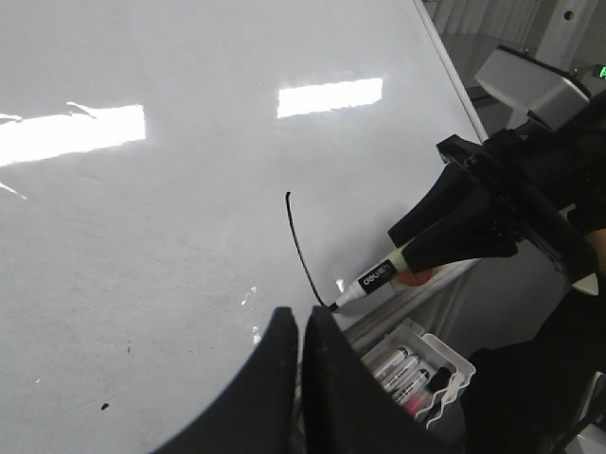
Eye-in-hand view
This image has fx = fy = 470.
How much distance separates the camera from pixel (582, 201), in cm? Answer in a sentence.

It's roughly 30.8 cm from the lens.

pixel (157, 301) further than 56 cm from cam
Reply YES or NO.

NO

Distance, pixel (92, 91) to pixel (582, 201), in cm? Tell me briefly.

Just about 31.2 cm.

